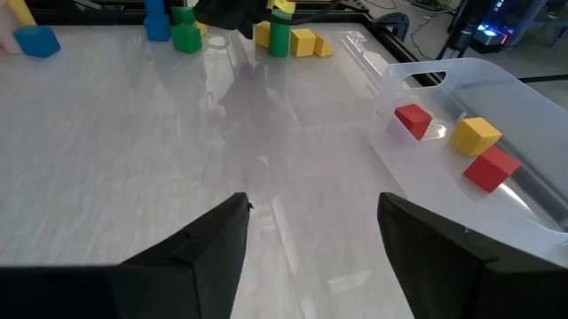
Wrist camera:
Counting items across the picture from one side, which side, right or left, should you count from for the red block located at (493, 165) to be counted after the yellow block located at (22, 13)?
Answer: left
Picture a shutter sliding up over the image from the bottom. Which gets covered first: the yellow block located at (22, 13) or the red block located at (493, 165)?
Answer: the red block
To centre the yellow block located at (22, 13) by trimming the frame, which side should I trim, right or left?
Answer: right
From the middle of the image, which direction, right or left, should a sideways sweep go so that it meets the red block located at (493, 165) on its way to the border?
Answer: right
